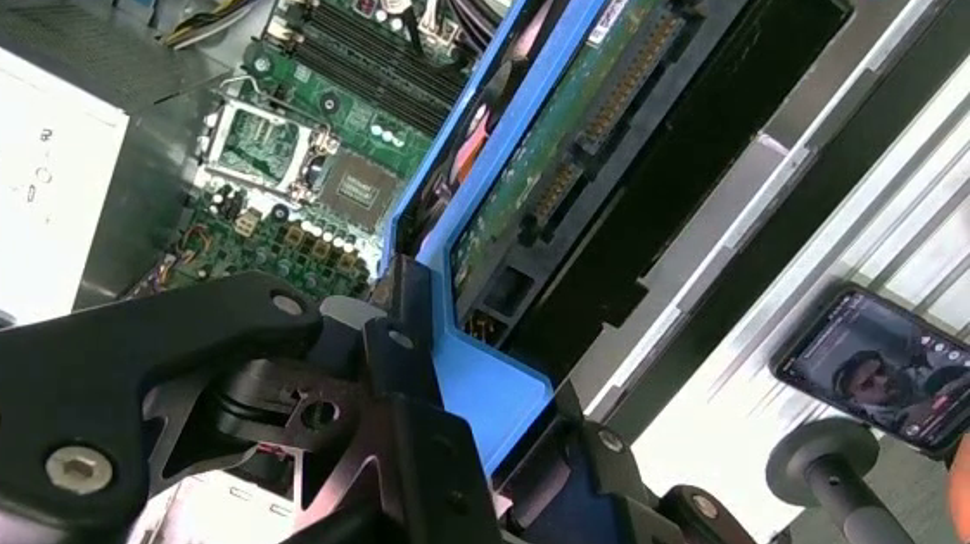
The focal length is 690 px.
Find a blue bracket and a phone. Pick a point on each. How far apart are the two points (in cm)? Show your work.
Blue bracket: at (474, 368), depth: about 13.1 cm
Phone: at (886, 368), depth: about 47.4 cm
Gap in the image plane: about 31.8 cm
Depth gap = 47.4 - 13.1 = 34.3 cm
Total distance = sqrt(gap in the image plane^2 + depth gap^2) = sqrt(31.8^2 + 34.3^2) = 46.8 cm
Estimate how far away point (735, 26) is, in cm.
10.8
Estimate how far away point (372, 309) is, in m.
0.132
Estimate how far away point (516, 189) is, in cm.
13.6
